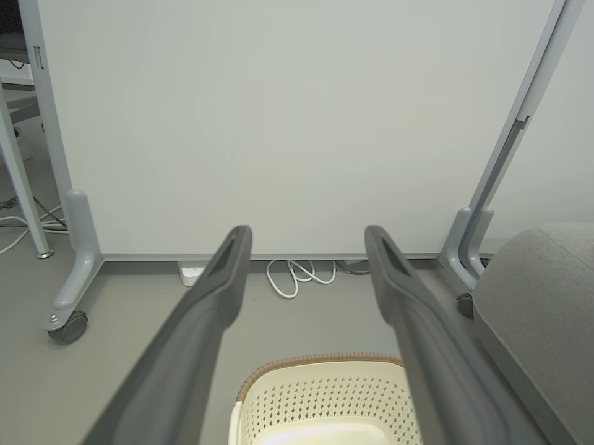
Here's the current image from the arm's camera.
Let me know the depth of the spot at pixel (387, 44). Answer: 566 millimetres.
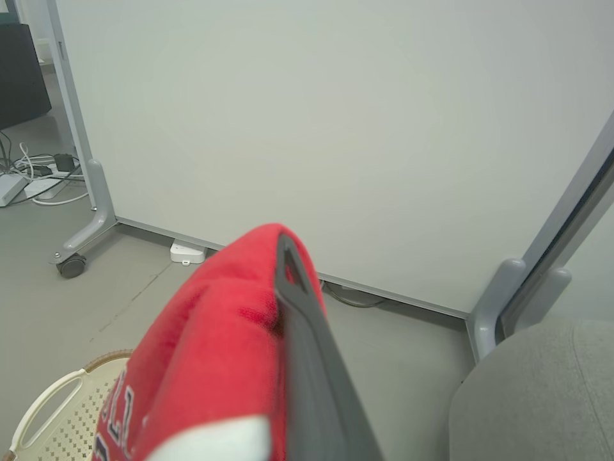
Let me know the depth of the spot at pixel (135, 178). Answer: 727 millimetres.
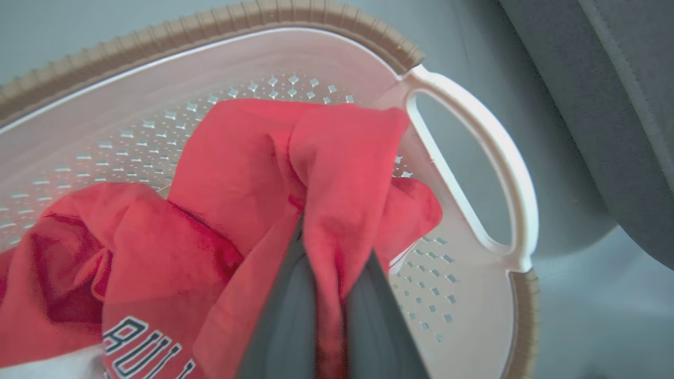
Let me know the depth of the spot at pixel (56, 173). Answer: 132 millimetres.
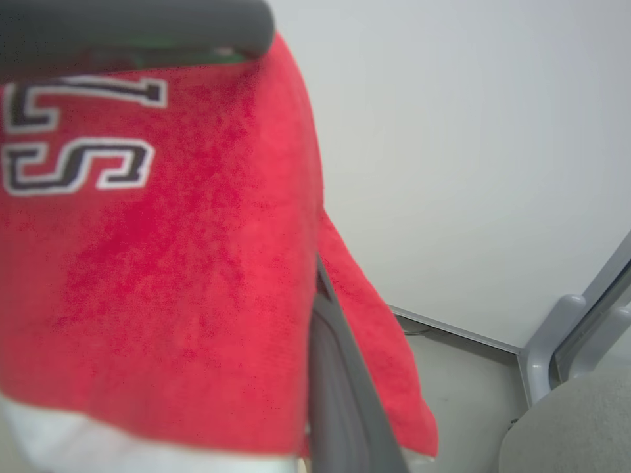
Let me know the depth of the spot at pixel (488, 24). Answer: 421 millimetres.
